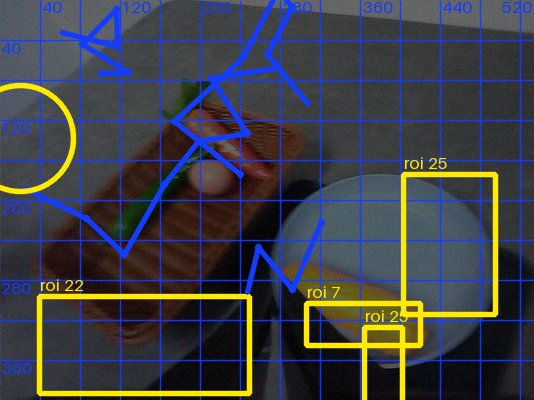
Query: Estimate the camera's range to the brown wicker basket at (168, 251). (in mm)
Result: ~448 mm
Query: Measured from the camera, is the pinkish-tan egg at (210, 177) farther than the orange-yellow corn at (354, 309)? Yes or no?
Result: yes
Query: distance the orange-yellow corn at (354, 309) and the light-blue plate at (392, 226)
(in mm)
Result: ~121 mm
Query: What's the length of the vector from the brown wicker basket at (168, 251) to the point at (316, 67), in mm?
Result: ~388 mm
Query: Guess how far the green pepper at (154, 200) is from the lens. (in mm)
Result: ~468 mm
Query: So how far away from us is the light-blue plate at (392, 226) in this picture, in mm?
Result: ~403 mm
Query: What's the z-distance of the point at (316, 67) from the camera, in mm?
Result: ~628 mm
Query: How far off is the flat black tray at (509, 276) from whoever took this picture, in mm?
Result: ~352 mm
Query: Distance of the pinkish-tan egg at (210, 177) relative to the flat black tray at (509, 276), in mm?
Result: ~329 mm
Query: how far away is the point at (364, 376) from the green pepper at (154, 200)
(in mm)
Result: ~433 mm
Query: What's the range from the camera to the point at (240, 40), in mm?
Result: ~741 mm
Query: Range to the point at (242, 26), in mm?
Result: ~777 mm
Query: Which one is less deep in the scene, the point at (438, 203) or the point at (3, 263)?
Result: the point at (438, 203)
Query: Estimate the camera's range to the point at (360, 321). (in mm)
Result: ~316 mm
